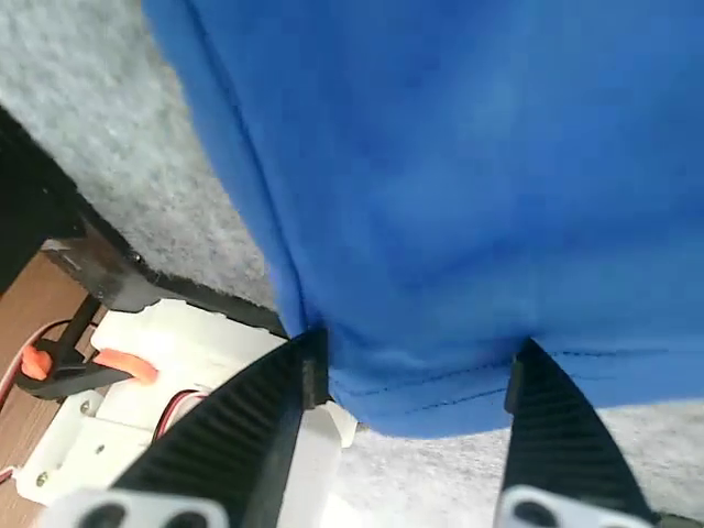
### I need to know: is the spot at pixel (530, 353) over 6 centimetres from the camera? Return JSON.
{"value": true}

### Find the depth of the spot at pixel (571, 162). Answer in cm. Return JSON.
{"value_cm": 8.7}

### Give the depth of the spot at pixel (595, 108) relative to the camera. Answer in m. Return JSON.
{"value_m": 0.078}

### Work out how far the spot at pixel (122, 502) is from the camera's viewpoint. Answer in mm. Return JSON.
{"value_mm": 71}

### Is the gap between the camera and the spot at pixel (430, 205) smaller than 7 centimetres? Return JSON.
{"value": false}

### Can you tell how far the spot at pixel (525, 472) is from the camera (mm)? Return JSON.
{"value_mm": 84}

